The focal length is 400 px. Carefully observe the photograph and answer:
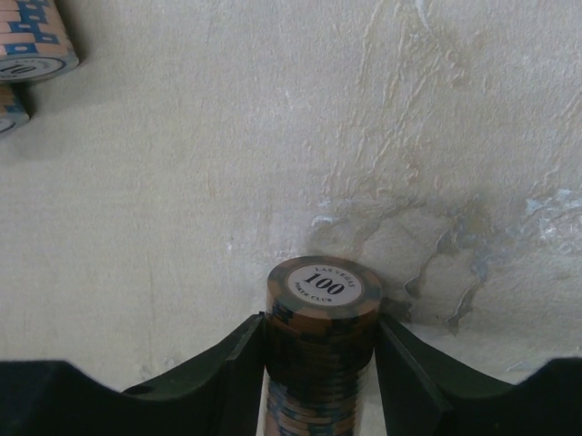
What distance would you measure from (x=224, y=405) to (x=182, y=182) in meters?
0.11

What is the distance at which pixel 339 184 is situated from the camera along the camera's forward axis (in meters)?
0.14

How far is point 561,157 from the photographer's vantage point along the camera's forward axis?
0.12 meters

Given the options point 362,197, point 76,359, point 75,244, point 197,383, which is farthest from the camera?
point 76,359

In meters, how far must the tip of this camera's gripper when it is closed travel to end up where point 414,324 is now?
0.04

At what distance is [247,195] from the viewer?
16.1 centimetres

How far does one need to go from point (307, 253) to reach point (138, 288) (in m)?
0.09

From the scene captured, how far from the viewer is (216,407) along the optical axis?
73mm

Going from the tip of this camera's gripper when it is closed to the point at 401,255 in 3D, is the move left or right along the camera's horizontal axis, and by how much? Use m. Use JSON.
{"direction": "right", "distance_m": 0.030}

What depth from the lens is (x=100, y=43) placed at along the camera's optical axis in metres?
0.16

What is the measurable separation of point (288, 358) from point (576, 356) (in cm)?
10.3

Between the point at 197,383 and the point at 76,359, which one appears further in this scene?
the point at 76,359

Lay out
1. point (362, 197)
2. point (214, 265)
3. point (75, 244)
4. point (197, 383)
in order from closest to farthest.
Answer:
1. point (197, 383)
2. point (362, 197)
3. point (214, 265)
4. point (75, 244)

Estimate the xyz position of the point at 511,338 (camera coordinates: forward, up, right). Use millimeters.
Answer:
(138, -45, 82)

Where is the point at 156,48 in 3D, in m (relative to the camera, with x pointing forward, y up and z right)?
(0.156, 0.065, -0.051)

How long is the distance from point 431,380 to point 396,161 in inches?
3.12

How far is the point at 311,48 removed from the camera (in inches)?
5.26

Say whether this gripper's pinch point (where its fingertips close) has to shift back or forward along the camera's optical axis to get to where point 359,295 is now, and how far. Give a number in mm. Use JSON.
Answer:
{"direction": "back", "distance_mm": 18}

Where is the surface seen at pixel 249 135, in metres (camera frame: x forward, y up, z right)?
(0.152, 0.031, -0.015)

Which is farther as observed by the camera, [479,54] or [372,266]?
[372,266]

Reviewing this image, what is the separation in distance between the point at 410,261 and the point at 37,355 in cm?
23.6

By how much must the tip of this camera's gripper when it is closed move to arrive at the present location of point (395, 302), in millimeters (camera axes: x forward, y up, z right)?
(6, 5, 30)

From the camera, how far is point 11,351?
0.855ft

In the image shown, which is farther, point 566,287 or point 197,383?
point 566,287

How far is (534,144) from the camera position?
11.6 cm

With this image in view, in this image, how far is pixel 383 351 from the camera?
121 mm

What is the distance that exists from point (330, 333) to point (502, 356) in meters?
0.07
